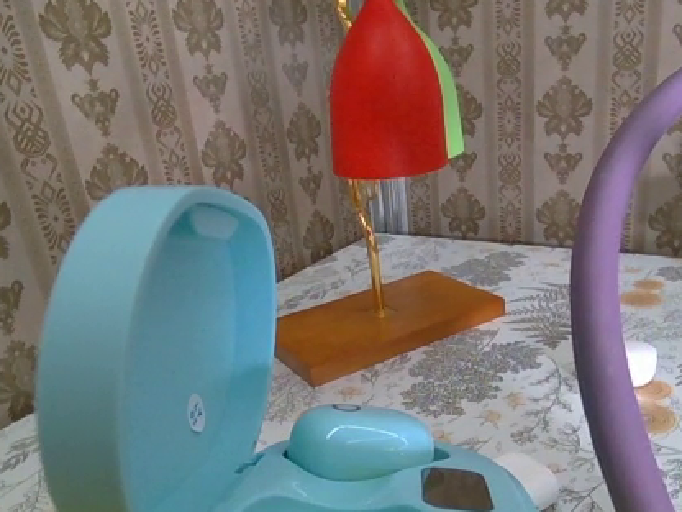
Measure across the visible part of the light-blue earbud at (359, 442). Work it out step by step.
Physical size ≈ 2.0 cm
Opposite edges: (289, 442), (433, 442)
Size in pixels = 433 - 289 = 144 px
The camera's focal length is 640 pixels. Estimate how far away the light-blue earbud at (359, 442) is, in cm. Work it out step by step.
Distance from the camera = focal length * physical size / size in pixels = 640 * 2.0 / 144 = 8.9 cm
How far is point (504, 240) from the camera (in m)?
0.893
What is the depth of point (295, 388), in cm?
53.0
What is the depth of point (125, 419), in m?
0.053
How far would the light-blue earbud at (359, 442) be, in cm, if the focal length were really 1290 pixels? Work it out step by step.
Distance from the camera = focal length * physical size / size in pixels = 1290 * 2.0 / 144 = 17.9 cm
